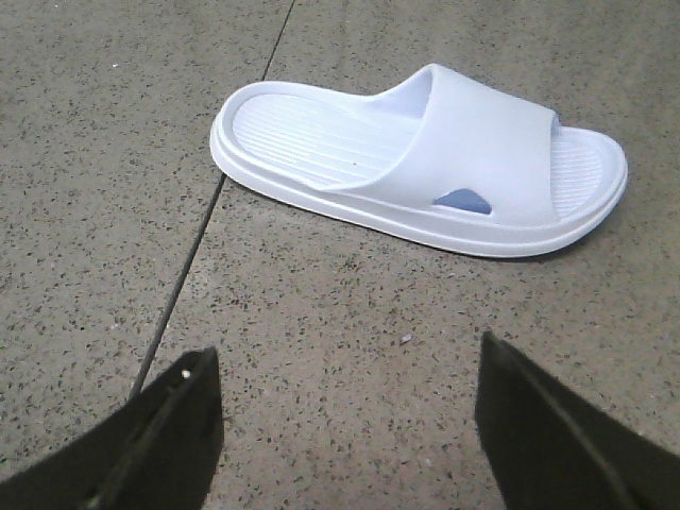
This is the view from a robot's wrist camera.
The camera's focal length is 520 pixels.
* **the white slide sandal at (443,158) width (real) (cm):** 9.9
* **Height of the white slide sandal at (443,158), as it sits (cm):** 6.0
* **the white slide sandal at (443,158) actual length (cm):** 23.0
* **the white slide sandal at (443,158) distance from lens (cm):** 27.2
